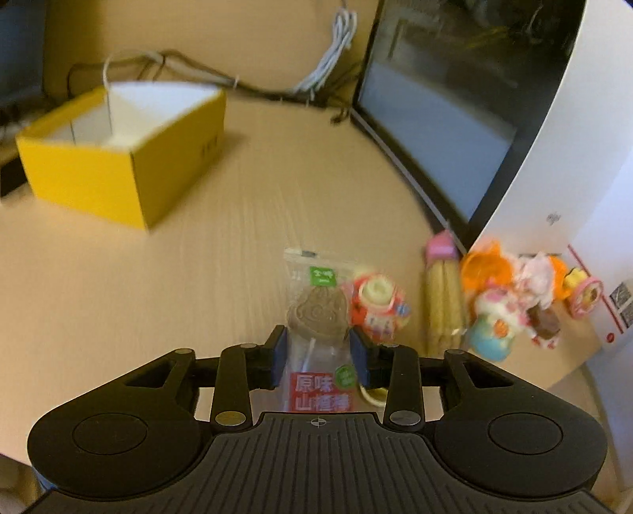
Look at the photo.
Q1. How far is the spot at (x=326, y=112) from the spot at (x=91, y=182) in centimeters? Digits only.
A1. 41.8

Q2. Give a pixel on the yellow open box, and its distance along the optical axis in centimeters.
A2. (x=118, y=158), 16.8 centimetres

